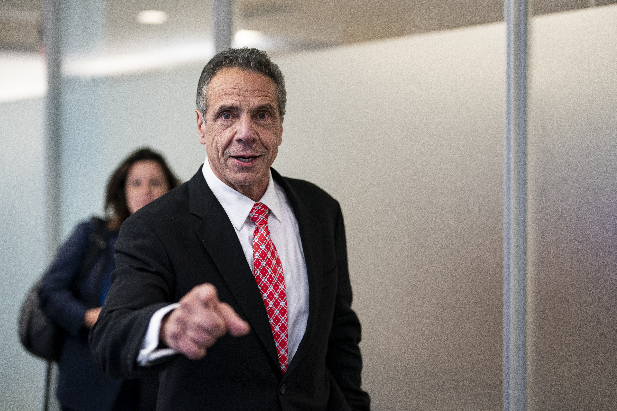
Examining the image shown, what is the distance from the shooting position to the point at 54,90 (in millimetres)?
4570

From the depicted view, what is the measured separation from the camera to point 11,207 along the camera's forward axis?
4715 mm

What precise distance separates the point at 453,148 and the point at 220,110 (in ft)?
3.91

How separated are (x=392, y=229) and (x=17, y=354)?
3603mm

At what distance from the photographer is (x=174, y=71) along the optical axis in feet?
12.1

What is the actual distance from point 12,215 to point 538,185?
4.13 m

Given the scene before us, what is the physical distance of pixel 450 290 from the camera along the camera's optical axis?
94.9 inches

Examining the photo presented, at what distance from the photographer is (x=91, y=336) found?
1355 millimetres

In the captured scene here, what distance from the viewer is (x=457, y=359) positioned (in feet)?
7.84

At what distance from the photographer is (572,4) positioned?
2176 mm

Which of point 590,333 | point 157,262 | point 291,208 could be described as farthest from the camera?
point 590,333

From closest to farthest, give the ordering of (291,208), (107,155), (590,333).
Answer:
1. (291,208)
2. (590,333)
3. (107,155)

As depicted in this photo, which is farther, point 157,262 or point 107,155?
point 107,155

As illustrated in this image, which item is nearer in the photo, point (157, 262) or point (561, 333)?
point (157, 262)

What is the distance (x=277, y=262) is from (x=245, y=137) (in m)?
0.36

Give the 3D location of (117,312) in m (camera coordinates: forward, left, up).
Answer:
(1.28, 0.42, -0.24)

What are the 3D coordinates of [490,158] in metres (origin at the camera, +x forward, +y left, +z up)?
(2.32, -0.73, 0.19)

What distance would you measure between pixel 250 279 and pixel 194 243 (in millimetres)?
174

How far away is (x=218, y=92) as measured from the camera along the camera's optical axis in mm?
1558

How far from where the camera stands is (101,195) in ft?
14.0

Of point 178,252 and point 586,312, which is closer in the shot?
point 178,252

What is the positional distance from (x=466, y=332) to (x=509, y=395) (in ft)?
0.94

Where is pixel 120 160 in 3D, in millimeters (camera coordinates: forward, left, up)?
(4117, 1342, 320)
